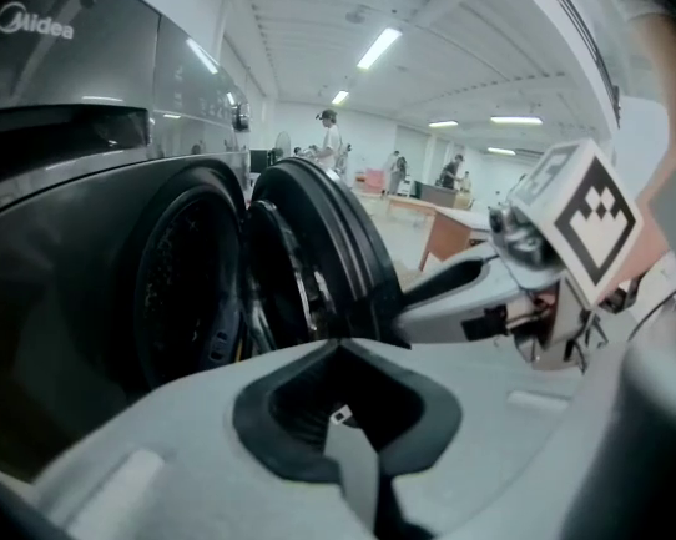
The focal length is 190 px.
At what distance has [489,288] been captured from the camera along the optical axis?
104mm

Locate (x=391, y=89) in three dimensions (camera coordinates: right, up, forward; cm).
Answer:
(115.9, 372.3, 280.9)

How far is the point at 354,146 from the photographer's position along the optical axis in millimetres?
4500

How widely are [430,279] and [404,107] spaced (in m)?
5.576

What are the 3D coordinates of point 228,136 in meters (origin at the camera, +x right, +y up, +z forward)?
(-0.175, 0.211, 0.229)

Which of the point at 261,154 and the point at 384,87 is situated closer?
the point at 261,154

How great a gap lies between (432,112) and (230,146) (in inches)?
222.58

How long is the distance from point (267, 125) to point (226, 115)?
4.872 m

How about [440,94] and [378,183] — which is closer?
[440,94]

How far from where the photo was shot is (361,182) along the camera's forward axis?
4.882m

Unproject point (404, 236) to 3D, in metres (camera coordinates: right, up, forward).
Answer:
(0.989, 0.486, 2.664)

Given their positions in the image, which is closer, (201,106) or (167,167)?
(167,167)

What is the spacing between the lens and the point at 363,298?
0.456ft

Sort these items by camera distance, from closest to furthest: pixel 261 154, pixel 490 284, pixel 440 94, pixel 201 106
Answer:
pixel 490 284 → pixel 201 106 → pixel 261 154 → pixel 440 94

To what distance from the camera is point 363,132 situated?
4.363 m

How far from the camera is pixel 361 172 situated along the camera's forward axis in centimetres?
483.1

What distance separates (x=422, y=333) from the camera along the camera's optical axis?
12.8 cm

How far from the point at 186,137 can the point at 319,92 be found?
17.141 feet

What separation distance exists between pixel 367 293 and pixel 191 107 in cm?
25.1

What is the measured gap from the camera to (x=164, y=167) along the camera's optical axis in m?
0.108

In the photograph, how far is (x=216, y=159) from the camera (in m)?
0.204

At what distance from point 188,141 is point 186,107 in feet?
0.116

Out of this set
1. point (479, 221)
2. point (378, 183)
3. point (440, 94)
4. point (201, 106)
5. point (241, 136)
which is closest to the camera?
point (201, 106)
